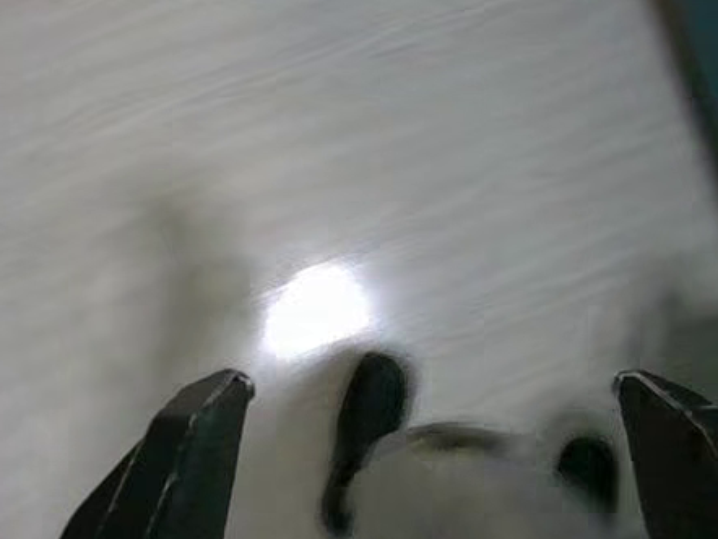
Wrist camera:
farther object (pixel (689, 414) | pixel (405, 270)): pixel (405, 270)
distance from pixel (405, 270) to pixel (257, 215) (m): 0.153
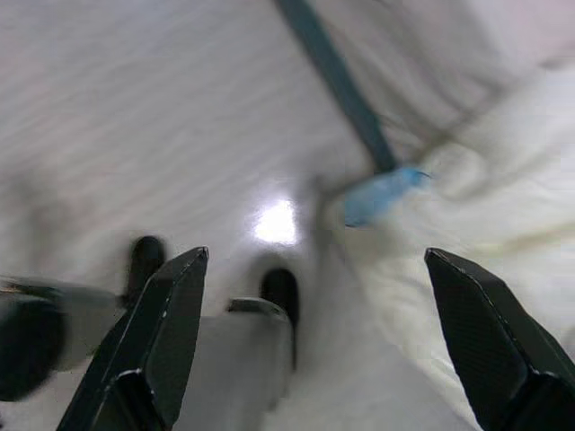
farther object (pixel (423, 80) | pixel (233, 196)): pixel (233, 196)
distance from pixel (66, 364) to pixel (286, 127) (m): 0.471
